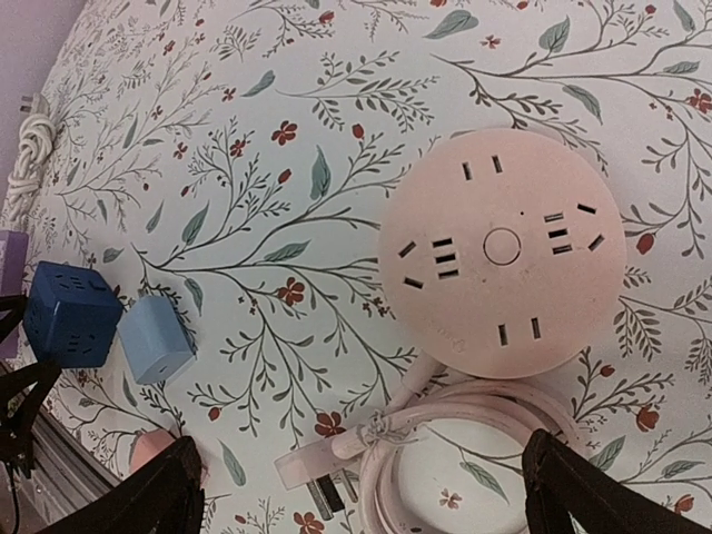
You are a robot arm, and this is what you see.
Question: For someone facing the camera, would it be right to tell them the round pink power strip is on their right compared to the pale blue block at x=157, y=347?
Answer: no

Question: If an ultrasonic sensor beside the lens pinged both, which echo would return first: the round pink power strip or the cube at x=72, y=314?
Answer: the round pink power strip

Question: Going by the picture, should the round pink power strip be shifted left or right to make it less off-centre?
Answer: left

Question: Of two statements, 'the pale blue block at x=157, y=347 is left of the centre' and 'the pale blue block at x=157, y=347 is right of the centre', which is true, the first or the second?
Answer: the first

